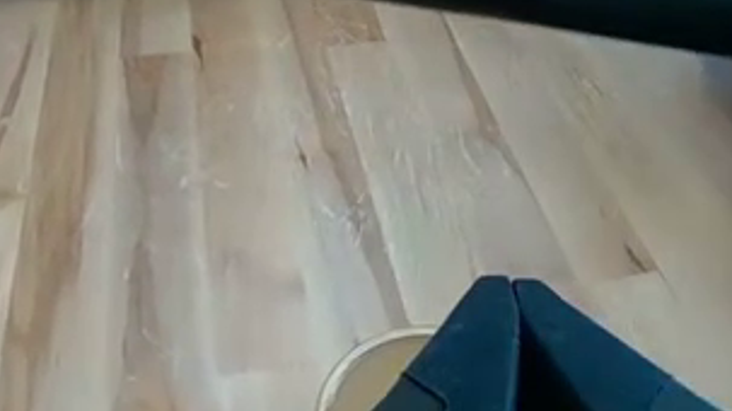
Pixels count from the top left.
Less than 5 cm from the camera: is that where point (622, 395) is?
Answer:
No.
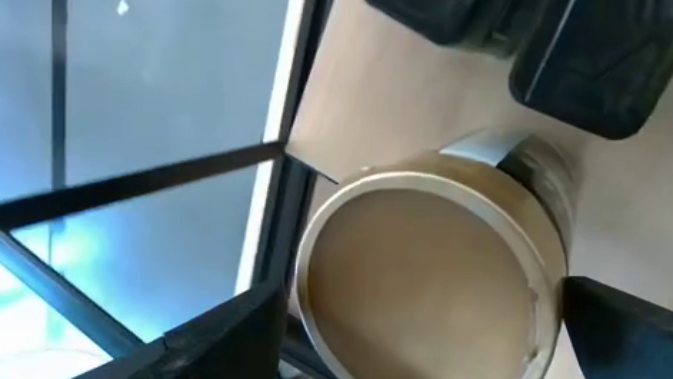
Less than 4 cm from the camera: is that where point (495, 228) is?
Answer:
No.
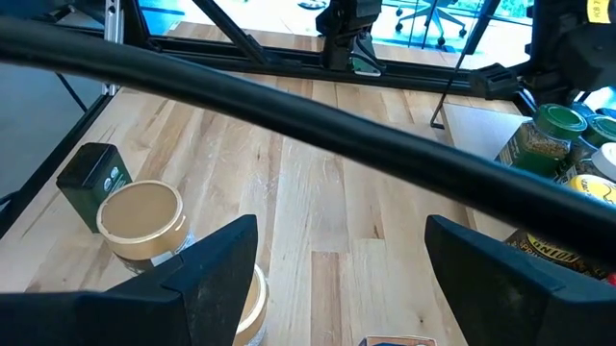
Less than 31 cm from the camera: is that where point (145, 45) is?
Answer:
No.
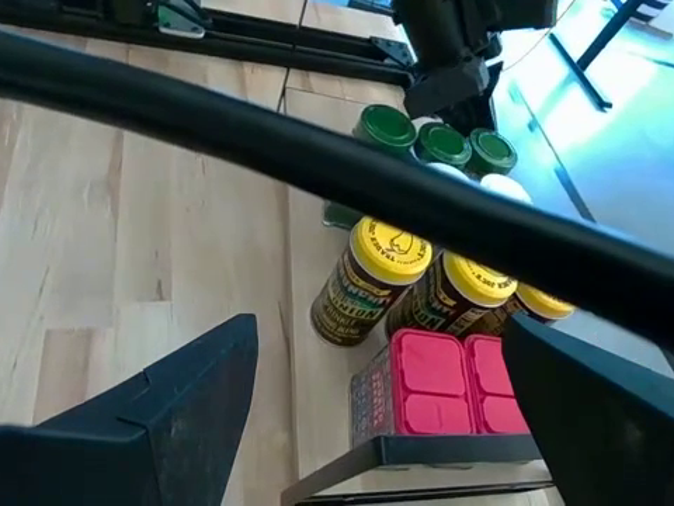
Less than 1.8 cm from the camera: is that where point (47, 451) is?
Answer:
No.
